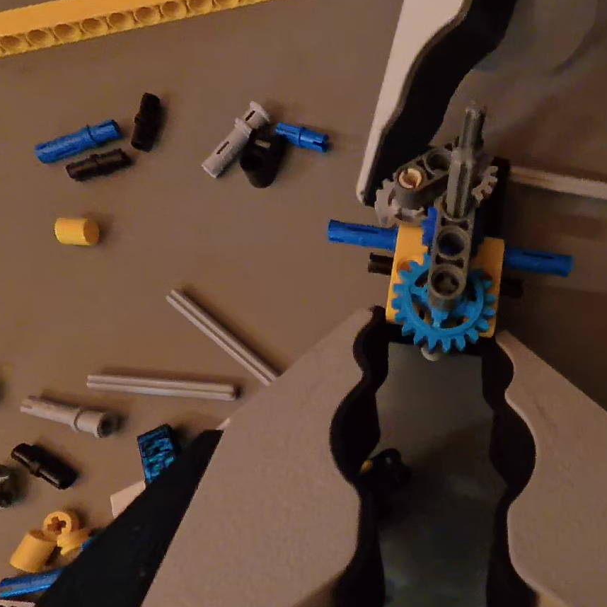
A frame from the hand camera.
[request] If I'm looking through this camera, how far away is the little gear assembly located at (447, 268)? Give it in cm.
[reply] 11.1 centimeters.
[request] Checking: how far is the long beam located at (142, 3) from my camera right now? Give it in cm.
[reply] 19.8 centimeters.
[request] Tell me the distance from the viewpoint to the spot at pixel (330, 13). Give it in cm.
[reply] 19.2 centimeters.
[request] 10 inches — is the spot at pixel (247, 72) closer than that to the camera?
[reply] Yes.
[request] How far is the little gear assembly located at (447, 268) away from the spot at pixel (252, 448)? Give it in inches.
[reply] 2.0 inches.
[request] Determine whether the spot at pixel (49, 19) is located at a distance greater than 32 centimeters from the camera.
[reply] No.
